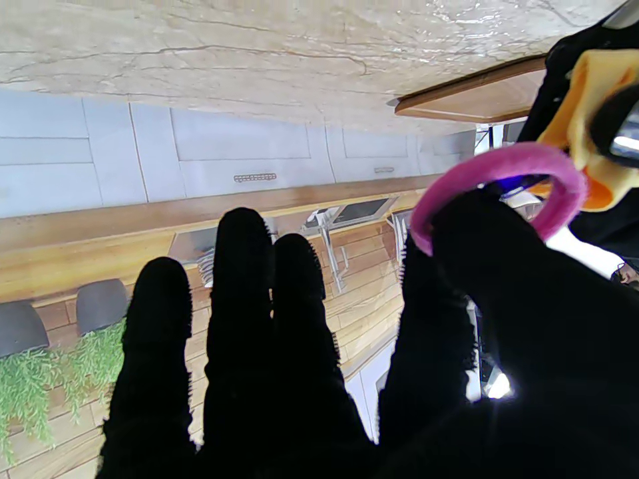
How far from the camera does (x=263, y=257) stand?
106 millimetres

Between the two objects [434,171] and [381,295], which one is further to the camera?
[434,171]

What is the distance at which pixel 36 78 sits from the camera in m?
0.300

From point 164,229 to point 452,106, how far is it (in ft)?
1.450

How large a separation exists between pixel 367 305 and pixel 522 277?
0.661 metres

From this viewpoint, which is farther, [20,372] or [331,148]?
[331,148]

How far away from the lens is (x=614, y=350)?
2.04 inches

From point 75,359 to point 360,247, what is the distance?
1.630 feet

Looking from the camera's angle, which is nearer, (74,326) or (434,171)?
(74,326)

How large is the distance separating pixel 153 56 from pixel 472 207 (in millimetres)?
296

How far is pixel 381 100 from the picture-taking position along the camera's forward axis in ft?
1.642

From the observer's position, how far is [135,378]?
0.097 meters

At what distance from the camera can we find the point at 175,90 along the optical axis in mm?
371

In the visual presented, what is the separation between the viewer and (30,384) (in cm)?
33.7

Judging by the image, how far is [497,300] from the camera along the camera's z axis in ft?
0.223

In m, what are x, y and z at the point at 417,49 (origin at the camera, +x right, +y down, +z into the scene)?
(0.088, -0.170, 0.327)

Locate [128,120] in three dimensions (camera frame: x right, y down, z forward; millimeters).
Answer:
(-224, -140, 419)

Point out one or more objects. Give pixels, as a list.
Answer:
- pink band (504, 166)
